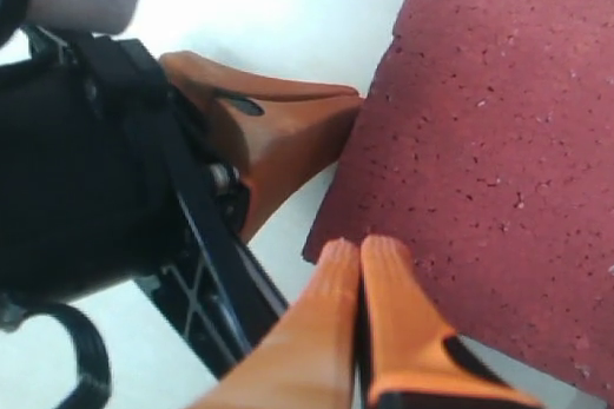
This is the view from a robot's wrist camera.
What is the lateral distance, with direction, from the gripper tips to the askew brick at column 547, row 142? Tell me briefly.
About 0.059 m right.

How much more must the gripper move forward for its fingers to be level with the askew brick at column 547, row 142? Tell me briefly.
0.068 m or so.

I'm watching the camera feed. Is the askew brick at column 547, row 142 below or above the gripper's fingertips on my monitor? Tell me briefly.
In the image, the askew brick at column 547, row 142 is above the gripper's fingertips.

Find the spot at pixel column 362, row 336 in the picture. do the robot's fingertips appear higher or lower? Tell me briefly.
In the picture, the robot's fingertips appear higher than the spot at pixel column 362, row 336.

